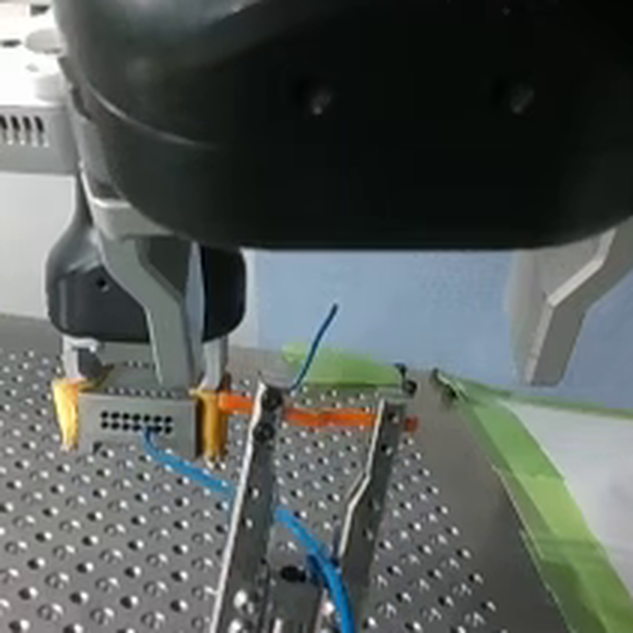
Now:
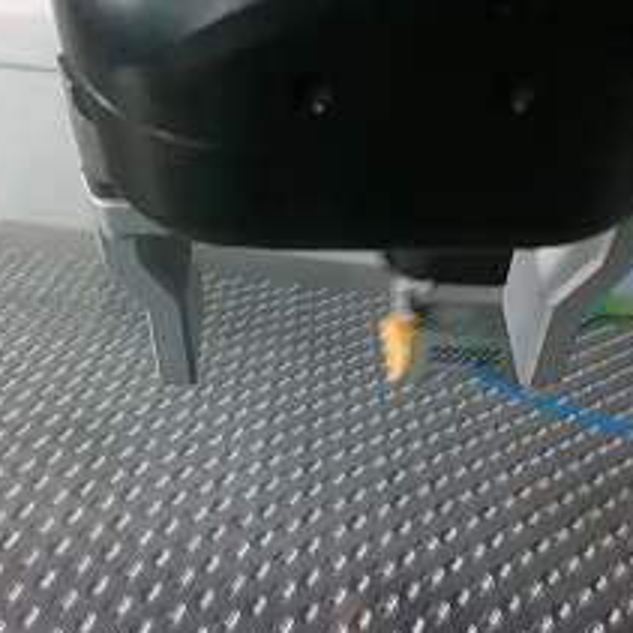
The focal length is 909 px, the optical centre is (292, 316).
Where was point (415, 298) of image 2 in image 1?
[88, 356]
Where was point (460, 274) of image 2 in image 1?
[123, 337]
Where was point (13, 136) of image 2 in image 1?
out of view
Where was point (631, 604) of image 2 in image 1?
out of view
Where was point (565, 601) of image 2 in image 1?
out of view
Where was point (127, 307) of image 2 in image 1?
out of view
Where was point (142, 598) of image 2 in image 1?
out of view
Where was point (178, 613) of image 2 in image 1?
out of view
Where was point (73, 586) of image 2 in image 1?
out of view
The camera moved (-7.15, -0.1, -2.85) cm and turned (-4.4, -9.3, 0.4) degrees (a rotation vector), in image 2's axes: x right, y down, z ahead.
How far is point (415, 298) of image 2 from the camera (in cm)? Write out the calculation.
Same point in image 1: (88, 356)
Lens distortion: small
Without the rotation = (88, 356) rotated by (4.4, 9.3, -0.4) degrees = (239, 287)
Disparity in x = 239 − 415 = -176 px
Pixels from centre = 239 − 292 = -53 px
Depth = (focal length × move right − pixels from centre × move ahead) ÷ disparity = (909 × (-7.15) − (-53) × (-2.85)) ÷ (-176) = (-6499.35 − 151.05) ÷ (-176) = -6650.4 ÷ (-176) = 37.8 cm
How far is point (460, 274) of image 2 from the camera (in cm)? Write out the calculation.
Same point in image 1: (123, 337)
Lens distortion: small
Without the rotation = (123, 337) rotated by (4.4, 9.3, -0.4) degrees = (272, 268)
Disparity in x = 272 − 460 = -188 px
Pixels from centre = 272 − 292 = -20 px
Depth = (focal length × move right − pixels from centre × move ahead) ÷ disparity = (909 × (-7.15) − (-20) × (-2.85)) ÷ (-188) = (-6499.35 − 57) ÷ (-188) = -6556.35 ÷ (-188) = 34.9 cm
